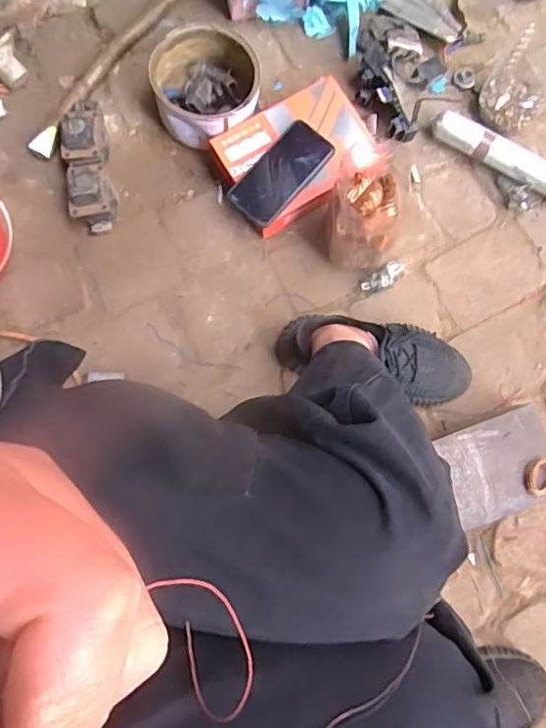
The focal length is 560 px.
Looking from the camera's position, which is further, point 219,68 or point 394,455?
point 219,68

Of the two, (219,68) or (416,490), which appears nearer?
(416,490)

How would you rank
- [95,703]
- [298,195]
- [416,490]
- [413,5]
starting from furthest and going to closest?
[413,5], [298,195], [416,490], [95,703]

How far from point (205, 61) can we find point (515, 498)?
760 mm

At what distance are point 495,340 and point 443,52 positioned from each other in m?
0.478

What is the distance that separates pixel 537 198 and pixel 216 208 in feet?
1.609

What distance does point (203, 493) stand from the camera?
346 millimetres

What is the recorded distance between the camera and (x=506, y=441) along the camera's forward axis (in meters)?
0.723

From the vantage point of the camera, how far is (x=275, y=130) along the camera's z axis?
0.784 m

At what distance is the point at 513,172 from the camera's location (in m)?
0.805

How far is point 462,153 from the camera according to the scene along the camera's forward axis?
2.733 ft

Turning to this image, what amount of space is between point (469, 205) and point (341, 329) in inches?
12.53

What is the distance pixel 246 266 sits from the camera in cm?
80.7

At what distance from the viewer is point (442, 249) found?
82.2cm

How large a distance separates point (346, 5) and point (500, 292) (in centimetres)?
51.9

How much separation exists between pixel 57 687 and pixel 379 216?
0.649 m

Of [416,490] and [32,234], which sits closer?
[416,490]

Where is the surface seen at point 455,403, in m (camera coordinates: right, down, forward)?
(0.259, 0.054, 0.788)

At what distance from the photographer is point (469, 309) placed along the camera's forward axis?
0.812m

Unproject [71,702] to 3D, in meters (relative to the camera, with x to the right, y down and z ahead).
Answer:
(-0.033, 0.055, 0.100)

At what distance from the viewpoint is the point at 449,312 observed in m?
0.812

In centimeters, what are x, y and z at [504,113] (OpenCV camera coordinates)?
(36.1, -39.0, 82.2)

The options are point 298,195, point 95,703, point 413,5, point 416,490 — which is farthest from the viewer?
point 413,5
